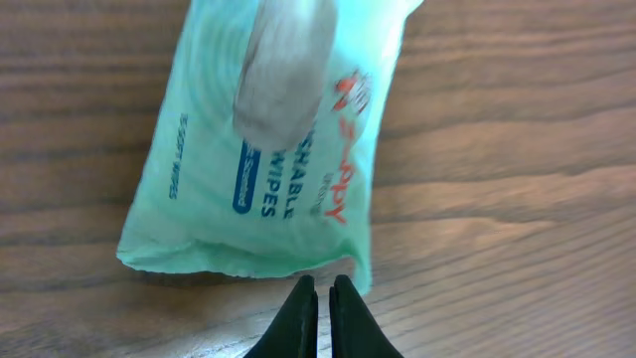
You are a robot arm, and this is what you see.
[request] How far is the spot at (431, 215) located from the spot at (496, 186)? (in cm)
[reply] about 3.4 cm
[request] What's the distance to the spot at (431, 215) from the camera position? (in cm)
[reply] about 13.0 cm
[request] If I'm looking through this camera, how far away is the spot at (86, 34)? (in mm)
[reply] about 99 mm
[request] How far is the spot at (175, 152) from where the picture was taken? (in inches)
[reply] about 3.2 in
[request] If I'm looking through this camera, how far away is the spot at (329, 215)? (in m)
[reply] about 0.096 m
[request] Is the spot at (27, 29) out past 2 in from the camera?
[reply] yes
